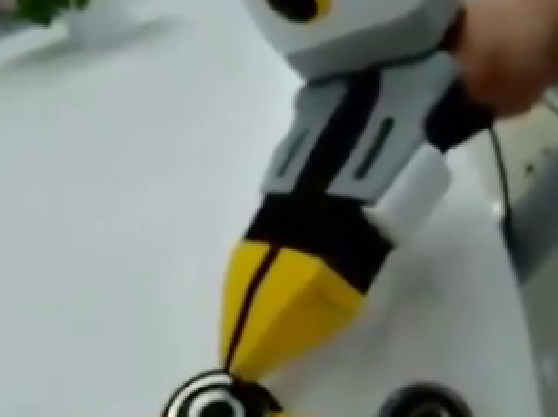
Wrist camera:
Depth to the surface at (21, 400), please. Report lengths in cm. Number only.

13.9

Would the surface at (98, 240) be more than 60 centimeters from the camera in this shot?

no

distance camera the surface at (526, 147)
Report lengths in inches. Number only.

70.7

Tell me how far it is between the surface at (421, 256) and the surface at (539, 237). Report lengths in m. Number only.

0.100

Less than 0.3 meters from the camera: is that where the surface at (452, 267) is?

yes

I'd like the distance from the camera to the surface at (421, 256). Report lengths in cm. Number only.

22.9

